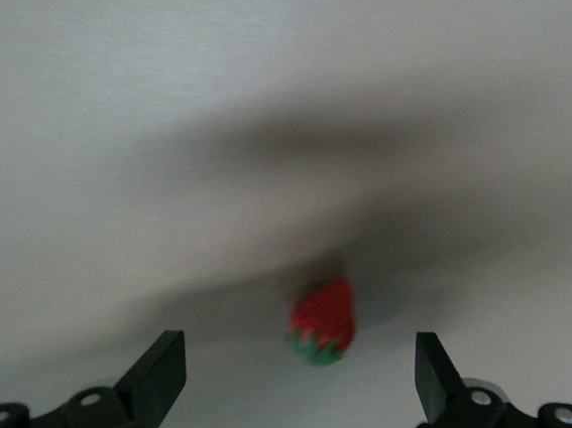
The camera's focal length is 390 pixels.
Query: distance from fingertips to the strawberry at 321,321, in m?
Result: From the fingertips, the distance to the strawberry at 321,321 comes to 0.011 meters.
